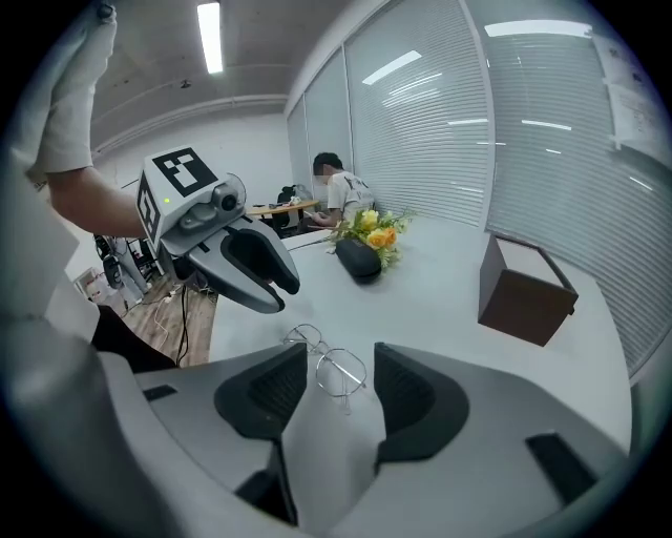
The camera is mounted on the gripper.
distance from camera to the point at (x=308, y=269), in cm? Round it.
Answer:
The depth is 39 cm.
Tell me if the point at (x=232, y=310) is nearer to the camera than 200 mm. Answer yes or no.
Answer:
no
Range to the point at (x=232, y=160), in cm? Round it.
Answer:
The depth is 240 cm.
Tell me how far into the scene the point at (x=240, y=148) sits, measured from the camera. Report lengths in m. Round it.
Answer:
2.38 m.
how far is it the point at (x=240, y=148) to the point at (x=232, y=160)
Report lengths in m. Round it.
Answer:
approx 0.28 m
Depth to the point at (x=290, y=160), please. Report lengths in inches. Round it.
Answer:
I'd say 113 in.
